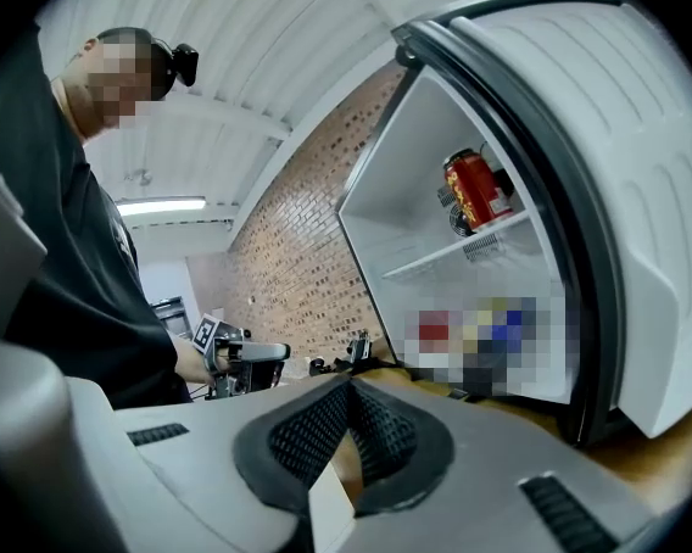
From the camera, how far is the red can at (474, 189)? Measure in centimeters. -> Roughly 22.2 centimetres.
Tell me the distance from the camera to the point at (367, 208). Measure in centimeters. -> Roughly 50.5 centimetres.
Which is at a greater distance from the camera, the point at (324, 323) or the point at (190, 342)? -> The point at (324, 323).
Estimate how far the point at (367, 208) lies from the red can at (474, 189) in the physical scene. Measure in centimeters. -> Roughly 31.6 centimetres.
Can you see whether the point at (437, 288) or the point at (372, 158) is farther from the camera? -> The point at (437, 288).
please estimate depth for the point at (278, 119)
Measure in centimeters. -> Roughly 165.1 centimetres.
